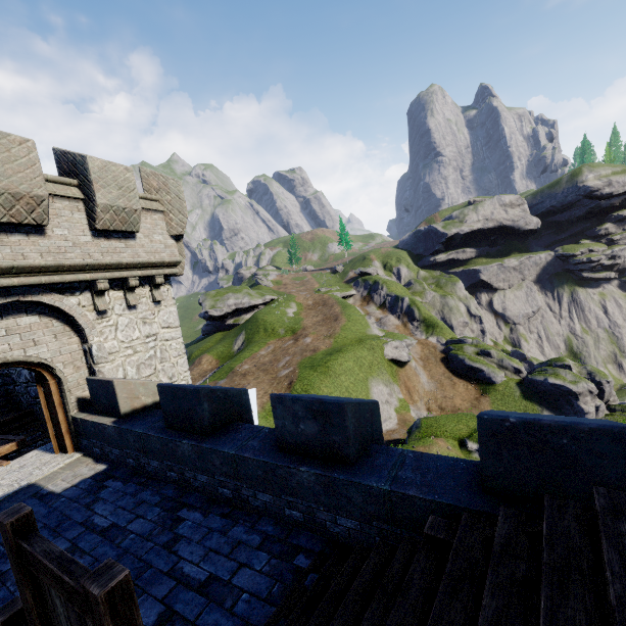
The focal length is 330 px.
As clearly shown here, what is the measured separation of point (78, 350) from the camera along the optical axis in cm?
894

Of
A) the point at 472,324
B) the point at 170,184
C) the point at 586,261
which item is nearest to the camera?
the point at 170,184

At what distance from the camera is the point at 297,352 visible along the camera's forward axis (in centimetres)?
3902

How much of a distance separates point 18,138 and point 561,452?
10.8 meters

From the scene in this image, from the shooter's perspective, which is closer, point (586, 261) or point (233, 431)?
point (233, 431)

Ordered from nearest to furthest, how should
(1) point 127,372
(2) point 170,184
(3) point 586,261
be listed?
(1) point 127,372, (2) point 170,184, (3) point 586,261

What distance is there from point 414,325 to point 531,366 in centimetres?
2291

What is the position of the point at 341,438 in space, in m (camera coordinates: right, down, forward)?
(0.41, 1.79, 4.61)

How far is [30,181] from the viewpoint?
7.14 meters

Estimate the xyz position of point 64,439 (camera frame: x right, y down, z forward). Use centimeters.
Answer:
(-647, 331, 855)

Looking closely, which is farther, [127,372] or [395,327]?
[395,327]

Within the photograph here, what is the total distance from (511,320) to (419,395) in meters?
39.0

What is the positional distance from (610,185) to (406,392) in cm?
6109

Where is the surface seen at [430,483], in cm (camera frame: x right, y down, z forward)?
(147, 213, 403)

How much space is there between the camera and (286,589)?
159 inches

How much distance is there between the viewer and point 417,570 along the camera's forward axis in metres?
2.90

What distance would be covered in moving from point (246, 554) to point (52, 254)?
7848 millimetres

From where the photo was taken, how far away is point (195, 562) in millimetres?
4669

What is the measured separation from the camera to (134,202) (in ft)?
31.2

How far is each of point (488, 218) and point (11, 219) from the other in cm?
7486

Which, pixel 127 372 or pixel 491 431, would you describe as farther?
pixel 127 372

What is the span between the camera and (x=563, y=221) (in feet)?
222

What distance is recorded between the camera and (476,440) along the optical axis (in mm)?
22767
